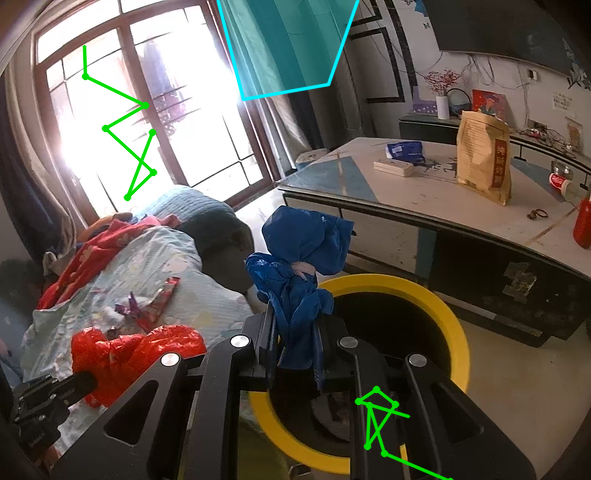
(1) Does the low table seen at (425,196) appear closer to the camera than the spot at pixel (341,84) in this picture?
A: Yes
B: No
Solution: A
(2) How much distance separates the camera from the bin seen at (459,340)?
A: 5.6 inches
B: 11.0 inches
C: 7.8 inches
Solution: C
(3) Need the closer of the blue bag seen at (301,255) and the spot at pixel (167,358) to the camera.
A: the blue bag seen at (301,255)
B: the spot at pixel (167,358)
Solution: B
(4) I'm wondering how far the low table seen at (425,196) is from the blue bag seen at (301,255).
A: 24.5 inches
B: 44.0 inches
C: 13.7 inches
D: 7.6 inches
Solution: A
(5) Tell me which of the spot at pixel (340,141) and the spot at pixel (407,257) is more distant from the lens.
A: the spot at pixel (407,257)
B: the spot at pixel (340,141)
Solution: B
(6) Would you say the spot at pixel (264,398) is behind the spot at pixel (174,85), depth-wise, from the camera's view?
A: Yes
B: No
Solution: B
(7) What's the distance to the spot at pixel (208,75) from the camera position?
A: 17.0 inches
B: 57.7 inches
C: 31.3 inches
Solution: B
